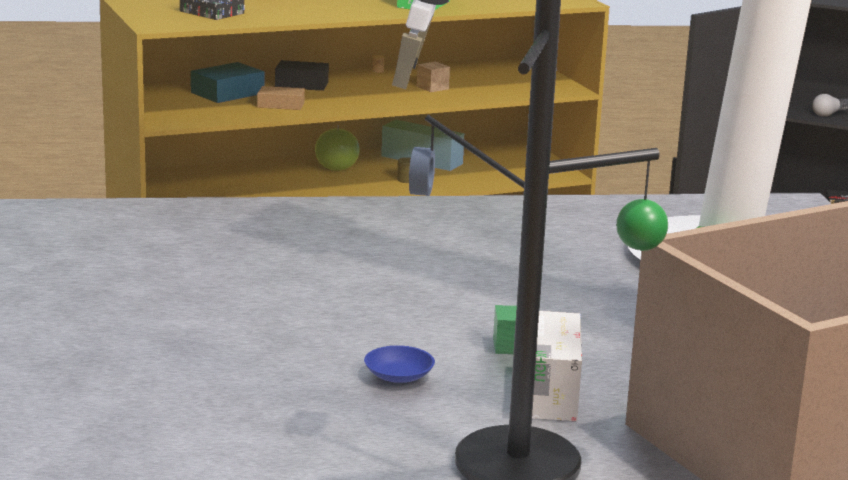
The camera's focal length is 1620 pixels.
### What is the depth value of the spot at (692, 175)? Roughly is fine. Tell me briefly.
Close to 11 ft.

### What is the depth value of the ball at pixel (642, 224)? Roughly is fine. Tell me briefly.
Close to 5 ft.

### What is the depth value of the bowl at pixel (399, 363)? Roughly is fine. Tell me briefly.
Close to 6 ft.

### What is the depth value of the spot at (543, 437)? Roughly is fine. Tell me briefly.
Close to 6 ft.

### What is the depth value of the box at pixel (558, 367)? Roughly is fine. Tell me briefly.
Close to 6 ft.

### What is the depth value of the spot at (815, 396)? Roughly is fine. Tell me briefly.
Close to 5 ft.

### How far back from the lens is the spot at (238, 429)? Roughly is fine. Tell me briefly.
Depth: 6 ft.

### Depth reading at the spot at (516, 479)? Roughly is fine. Tell me briefly.
Roughly 5 ft.

